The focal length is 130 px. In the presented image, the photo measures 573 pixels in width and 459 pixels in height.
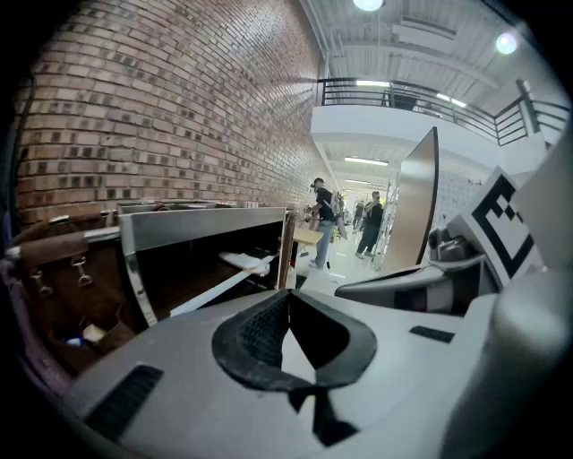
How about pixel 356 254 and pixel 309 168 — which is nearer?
pixel 309 168

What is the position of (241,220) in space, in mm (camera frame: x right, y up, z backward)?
(-175, 21, -485)

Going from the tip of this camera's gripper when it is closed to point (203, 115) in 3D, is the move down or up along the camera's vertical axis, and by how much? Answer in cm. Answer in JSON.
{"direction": "up", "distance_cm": 76.7}

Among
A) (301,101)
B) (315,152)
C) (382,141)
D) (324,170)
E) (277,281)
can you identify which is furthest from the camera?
(324,170)

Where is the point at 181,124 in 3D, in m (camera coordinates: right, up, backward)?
(-0.608, 0.583, -0.532)

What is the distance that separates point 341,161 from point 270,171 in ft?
11.567

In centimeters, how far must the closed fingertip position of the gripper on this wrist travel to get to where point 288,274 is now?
129.6

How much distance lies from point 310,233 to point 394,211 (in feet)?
5.860

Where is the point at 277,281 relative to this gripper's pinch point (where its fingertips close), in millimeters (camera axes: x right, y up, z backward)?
(-88, -341, -807)

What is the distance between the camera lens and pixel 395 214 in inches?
54.94

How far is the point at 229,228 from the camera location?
43.6 cm

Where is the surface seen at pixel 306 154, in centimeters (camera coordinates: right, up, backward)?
(34.8, 137.6, -238.3)

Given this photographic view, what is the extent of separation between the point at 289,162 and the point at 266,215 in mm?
1488

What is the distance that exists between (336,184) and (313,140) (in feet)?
7.482

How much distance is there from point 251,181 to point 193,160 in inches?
22.73

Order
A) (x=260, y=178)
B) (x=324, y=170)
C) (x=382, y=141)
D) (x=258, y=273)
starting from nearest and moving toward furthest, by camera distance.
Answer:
(x=258, y=273) → (x=260, y=178) → (x=382, y=141) → (x=324, y=170)

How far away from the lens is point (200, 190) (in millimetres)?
775

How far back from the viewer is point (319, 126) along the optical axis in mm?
2263

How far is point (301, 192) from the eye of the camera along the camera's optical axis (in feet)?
8.135

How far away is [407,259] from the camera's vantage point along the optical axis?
3.833ft

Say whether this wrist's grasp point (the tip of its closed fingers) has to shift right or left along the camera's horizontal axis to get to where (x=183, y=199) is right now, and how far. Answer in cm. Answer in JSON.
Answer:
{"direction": "left", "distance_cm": 63.6}

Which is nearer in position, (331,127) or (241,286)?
(241,286)

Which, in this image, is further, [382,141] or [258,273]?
[382,141]

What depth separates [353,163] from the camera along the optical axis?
12.554ft

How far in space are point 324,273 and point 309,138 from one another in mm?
2516

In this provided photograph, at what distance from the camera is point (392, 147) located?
2.287 meters

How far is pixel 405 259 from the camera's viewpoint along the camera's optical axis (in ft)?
3.941
